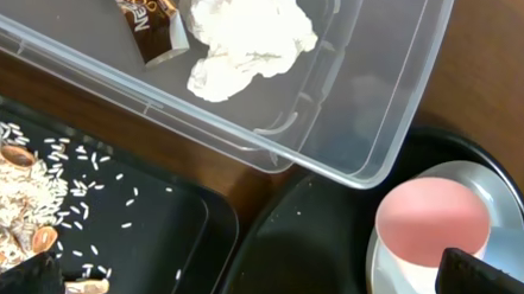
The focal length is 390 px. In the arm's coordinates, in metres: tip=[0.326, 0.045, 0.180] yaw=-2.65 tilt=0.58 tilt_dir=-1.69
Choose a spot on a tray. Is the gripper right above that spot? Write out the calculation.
Tray: at (165, 254)
Going straight down, the gripper lands at: (156, 184)
Error right in the image ≈ 0.008 m
Error up in the image ≈ -0.051 m
Image right, in the arm's axes = (cos(yaw), sin(yaw)) = (cos(-2.65), sin(-2.65)) = (-0.882, -0.472)
Image up, in the arm's axes = (-sin(yaw), cos(yaw)) = (0.472, -0.882)
Move = error right · image right + error up · image up = 0.008 · (-0.882, -0.472) + (-0.051) · (0.472, -0.882) = (-0.031, 0.041) m
Target = tip + move = (0.326, 0.045) + (-0.031, 0.041) = (0.295, 0.086) m
Length of the move = √((-0.031)² + 0.041²) = 0.051 m
Lined up (within 0.02 m)? 0.051 ≥ 0.02, so no
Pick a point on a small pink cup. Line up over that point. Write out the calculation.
Small pink cup: at (433, 216)
Going straight down, the gripper lands at: (156, 184)
Error right in the image ≈ 0.208 m
Error up in the image ≈ -0.027 m
Image right, in the arm's axes = (cos(yaw), sin(yaw)) = (cos(-2.65), sin(-2.65)) = (-0.882, -0.472)
Image up, in the arm's axes = (-sin(yaw), cos(yaw)) = (0.472, -0.882)
Move = error right · image right + error up · image up = 0.208 · (-0.882, -0.472) + (-0.027) · (0.472, -0.882) = (-0.196, -0.074) m
Target = tip + move = (0.326, 0.045) + (-0.196, -0.074) = (0.130, -0.029) m
Length of the move = √((-0.196)² + (-0.074)²) = 0.210 m
Lined up before moving (within 0.02 m)? 0.210 ≥ 0.02, so no
